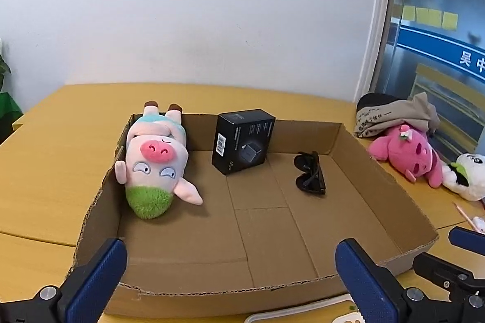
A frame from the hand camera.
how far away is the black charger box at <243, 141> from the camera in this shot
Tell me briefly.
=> 0.424 meters.
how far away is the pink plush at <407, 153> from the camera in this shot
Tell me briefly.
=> 0.507 meters.
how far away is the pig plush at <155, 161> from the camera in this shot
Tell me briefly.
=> 0.310 meters.
